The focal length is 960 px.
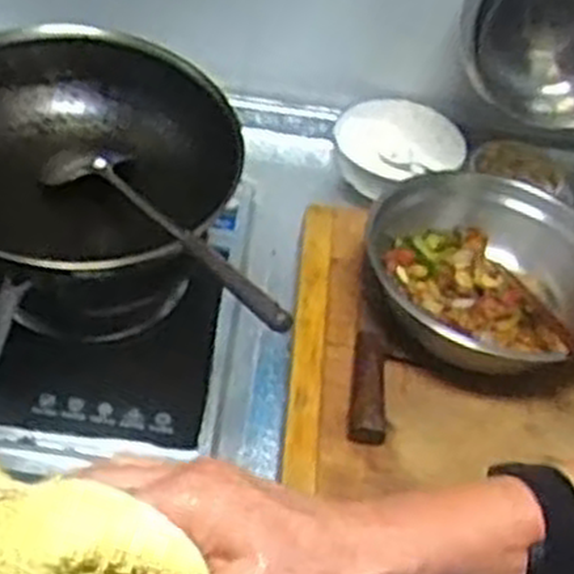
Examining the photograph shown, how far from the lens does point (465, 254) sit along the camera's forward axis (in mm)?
998

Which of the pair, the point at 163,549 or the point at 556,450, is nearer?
the point at 163,549

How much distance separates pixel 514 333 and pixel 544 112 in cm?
27.1

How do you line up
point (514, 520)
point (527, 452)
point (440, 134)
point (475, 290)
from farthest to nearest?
point (440, 134)
point (475, 290)
point (527, 452)
point (514, 520)

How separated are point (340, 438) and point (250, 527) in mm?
471

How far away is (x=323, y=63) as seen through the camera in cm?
130.6

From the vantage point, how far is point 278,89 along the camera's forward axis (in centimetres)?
115.4

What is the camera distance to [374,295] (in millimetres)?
927

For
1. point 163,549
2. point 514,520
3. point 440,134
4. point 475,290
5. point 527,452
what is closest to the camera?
point 163,549

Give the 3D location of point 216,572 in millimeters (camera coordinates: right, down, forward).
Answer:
(-29, 118, 390)

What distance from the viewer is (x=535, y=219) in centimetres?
98.5

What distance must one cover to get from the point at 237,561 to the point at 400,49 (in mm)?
988

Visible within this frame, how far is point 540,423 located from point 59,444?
0.43 metres

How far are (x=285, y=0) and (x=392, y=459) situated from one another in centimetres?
60.7

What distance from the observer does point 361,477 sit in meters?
0.83

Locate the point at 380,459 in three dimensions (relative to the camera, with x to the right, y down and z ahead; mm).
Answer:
(81, 151, 842)

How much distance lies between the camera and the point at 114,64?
1011 mm

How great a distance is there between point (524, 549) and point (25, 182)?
0.72m

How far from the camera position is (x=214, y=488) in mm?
403

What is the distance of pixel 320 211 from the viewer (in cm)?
103.5

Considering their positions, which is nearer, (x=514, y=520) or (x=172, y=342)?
(x=514, y=520)

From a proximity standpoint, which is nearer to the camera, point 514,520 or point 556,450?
point 514,520

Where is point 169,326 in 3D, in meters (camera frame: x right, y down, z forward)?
(-0.115, 0.040, 0.934)
